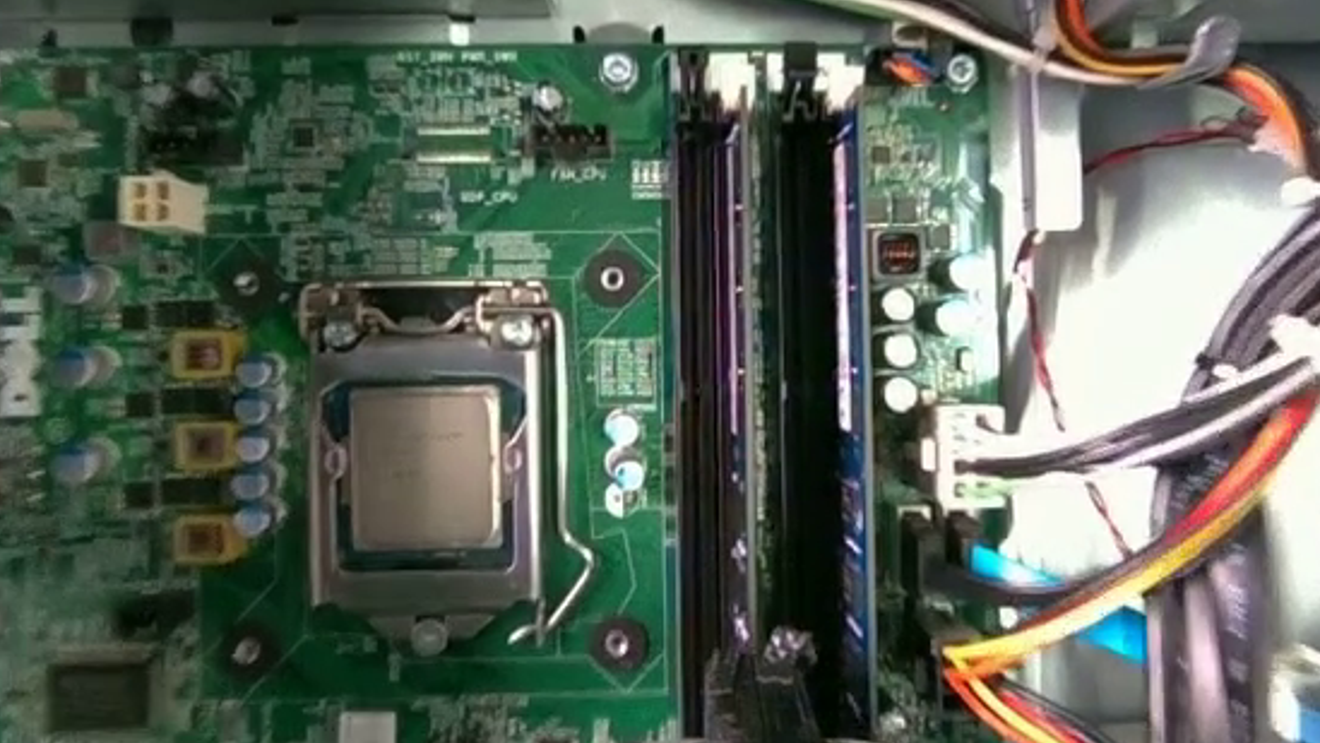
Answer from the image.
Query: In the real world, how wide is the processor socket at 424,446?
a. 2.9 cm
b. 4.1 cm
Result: a. 2.9 cm
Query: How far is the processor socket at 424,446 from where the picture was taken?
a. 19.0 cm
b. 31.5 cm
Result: a. 19.0 cm
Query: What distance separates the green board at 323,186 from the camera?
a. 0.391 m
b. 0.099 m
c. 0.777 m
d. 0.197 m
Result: d. 0.197 m
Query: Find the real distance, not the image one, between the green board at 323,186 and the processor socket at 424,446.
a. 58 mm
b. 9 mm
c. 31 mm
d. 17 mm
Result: a. 58 mm
